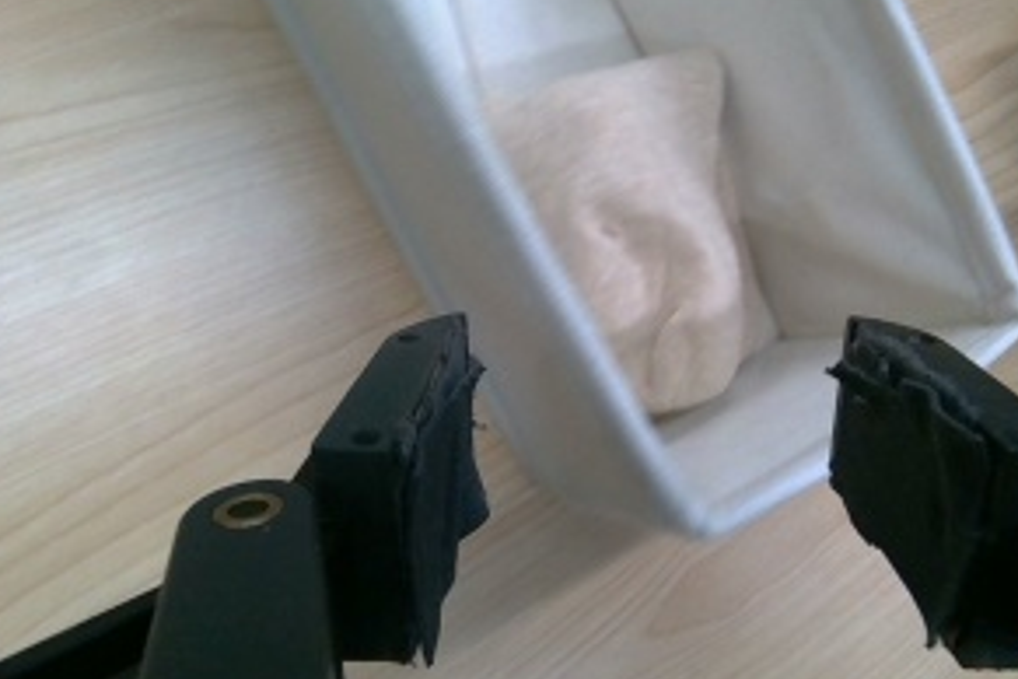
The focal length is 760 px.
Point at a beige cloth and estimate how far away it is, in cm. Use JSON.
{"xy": [610, 141], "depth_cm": 19.7}
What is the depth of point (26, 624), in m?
0.188
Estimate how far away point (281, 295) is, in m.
0.213
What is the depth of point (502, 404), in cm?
22.2
